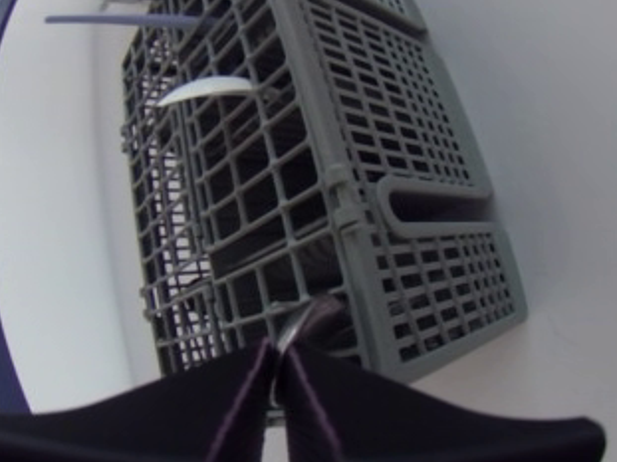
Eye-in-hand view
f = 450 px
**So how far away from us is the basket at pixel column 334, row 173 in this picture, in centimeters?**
12.8 cm.

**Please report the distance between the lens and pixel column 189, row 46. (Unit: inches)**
7.5 in.

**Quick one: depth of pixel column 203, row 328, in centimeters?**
18.7 cm.

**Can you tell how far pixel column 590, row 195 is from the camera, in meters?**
0.174 m.

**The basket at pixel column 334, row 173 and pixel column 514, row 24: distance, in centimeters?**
14.8 cm.

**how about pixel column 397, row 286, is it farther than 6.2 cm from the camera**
Yes.

